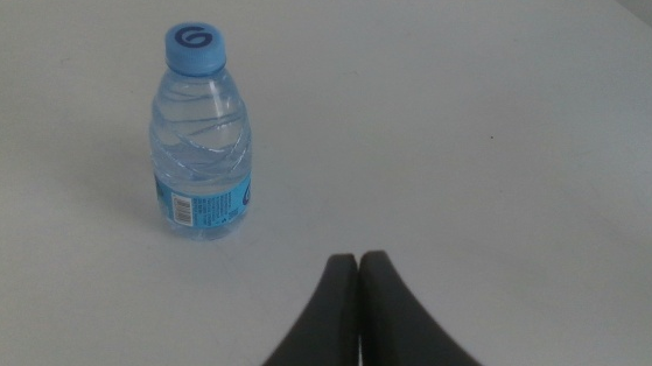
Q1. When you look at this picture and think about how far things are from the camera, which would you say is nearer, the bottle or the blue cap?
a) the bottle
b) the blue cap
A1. b

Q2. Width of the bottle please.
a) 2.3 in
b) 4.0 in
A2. a

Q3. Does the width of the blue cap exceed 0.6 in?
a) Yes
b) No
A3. a

